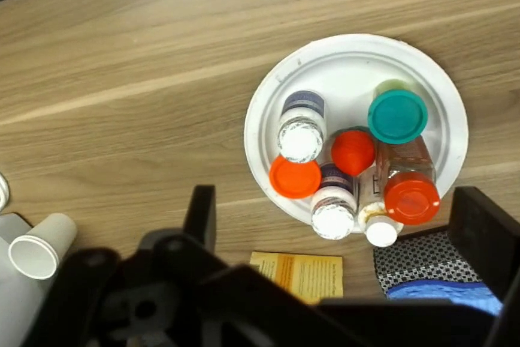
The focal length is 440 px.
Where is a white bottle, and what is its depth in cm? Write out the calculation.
Pixel: (301, 135)
Endpoints: (279, 126), (325, 126)
Span in pixels = 325 - 279 = 46 px
Physical span ≈ 4.1 cm
Distance from the camera = focal length * physical span / span in pixels = 440 * 4.1 / 46 = 39.2 cm
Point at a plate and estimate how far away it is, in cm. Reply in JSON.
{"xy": [344, 63], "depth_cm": 42.6}
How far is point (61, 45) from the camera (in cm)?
47.7
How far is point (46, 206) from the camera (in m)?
0.578
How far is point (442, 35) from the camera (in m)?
0.405
